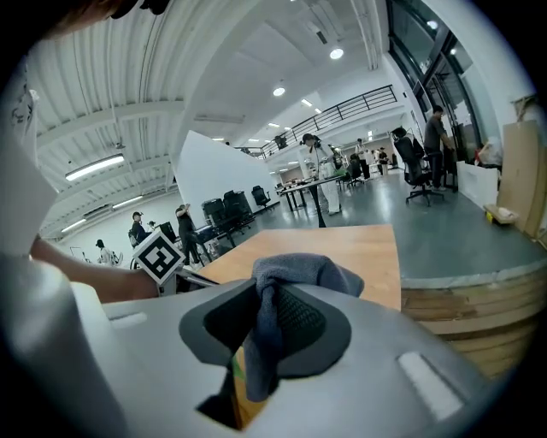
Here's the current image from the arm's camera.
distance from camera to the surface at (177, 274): 0.6 ft
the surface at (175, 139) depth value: 6.4 ft
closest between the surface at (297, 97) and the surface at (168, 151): the surface at (168, 151)
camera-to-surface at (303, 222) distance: 8.3 ft
